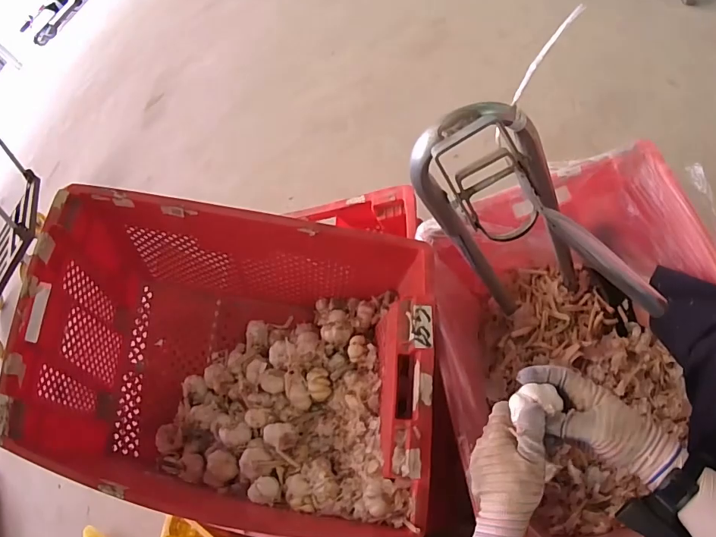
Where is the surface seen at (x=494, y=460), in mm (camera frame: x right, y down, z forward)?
(121, 183, 401)

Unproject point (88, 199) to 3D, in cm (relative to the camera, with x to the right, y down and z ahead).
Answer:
(-46.4, -10.8, 69.7)

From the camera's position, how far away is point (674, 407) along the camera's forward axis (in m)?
0.637

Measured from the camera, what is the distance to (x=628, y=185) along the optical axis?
641 millimetres

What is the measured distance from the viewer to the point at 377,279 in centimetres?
79.5

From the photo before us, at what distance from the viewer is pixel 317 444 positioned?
742 mm

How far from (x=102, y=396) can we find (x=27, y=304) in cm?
31.8

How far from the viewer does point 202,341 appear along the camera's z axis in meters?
0.926

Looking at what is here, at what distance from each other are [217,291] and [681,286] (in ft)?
2.806

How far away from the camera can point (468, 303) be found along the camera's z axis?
0.746 meters

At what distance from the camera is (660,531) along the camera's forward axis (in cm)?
35.3

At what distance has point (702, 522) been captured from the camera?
0.310 meters

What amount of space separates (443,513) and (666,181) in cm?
77.1

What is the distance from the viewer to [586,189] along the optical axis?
693 mm

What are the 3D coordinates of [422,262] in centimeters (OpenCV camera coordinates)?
(9.5, -0.8, 68.8)
